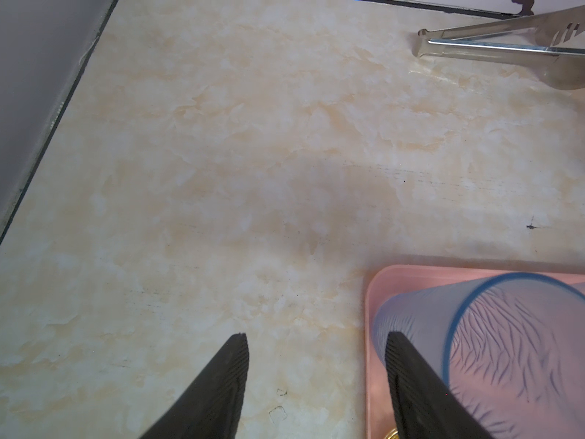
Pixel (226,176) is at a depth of 10.7 inches.
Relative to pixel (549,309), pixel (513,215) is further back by 5.3 inches.
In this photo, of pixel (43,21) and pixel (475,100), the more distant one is pixel (43,21).
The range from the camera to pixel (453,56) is 11.7 inches.
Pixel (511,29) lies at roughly 11.0 inches from the camera.
